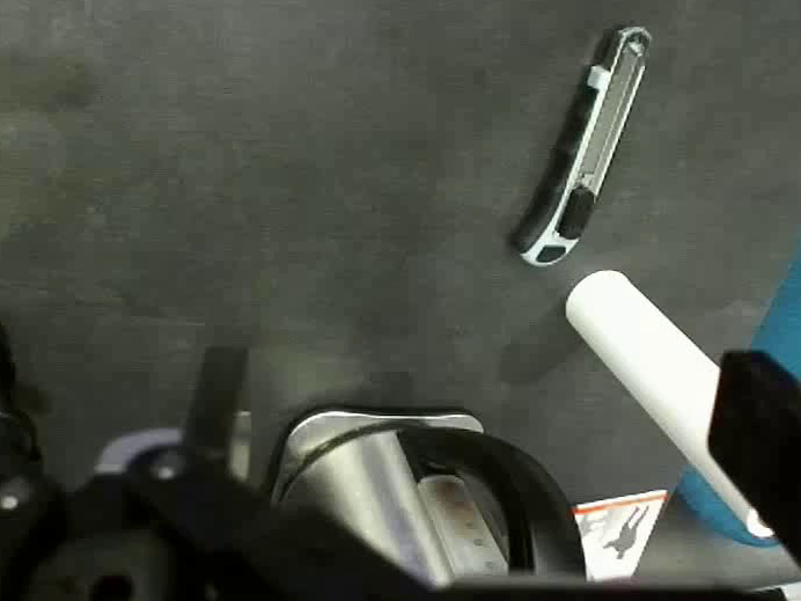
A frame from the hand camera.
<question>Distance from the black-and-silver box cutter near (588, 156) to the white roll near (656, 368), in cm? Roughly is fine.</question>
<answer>15</answer>
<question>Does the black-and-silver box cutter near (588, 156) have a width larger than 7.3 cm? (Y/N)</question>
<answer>N</answer>
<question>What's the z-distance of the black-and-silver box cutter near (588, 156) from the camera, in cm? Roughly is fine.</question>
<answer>54</answer>
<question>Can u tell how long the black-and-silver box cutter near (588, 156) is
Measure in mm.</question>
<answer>162</answer>
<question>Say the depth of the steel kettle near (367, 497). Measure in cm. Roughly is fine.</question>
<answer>58</answer>
